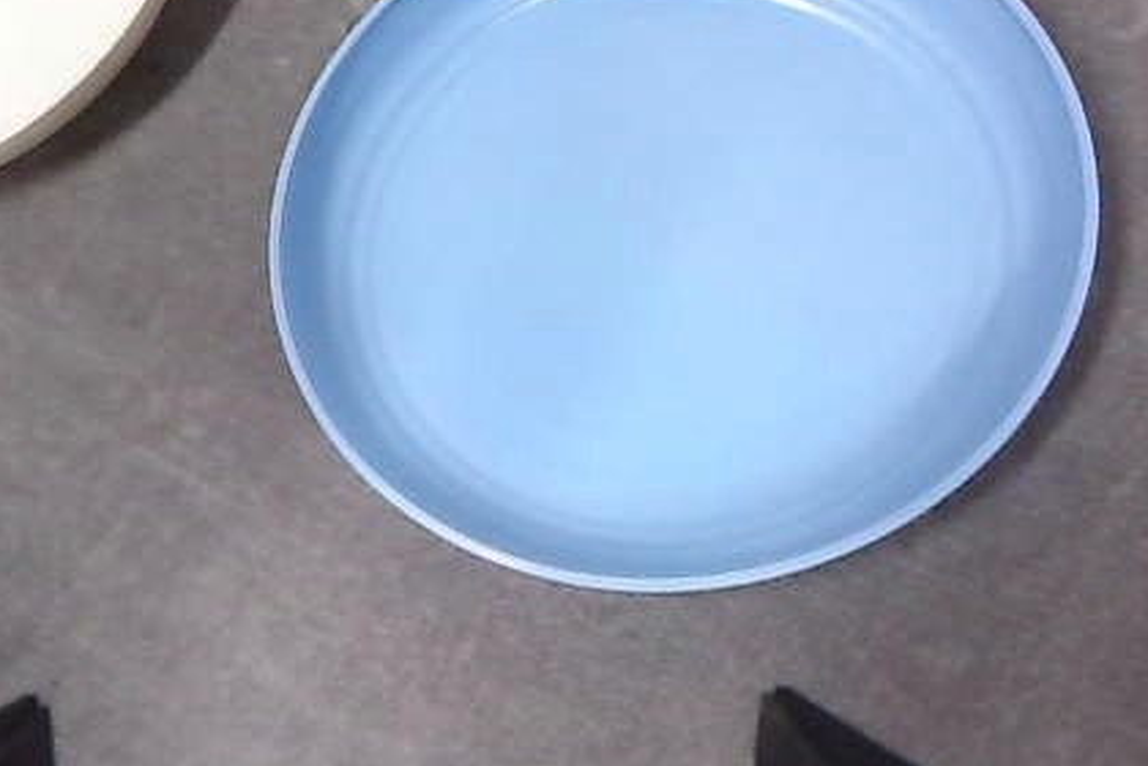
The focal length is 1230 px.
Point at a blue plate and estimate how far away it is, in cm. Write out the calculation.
Location: (690, 201)
Endpoints: (274, 229), (1094, 229)
Size in pixels = 1094 - 274 = 820 px
Real size ~ 19.7 cm
Depth = focal length * real size / size in pixels = 1230 * 19.7 / 820 = 29.6 cm
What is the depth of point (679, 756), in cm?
28.6
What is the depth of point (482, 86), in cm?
34.9
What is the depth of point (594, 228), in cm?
33.1
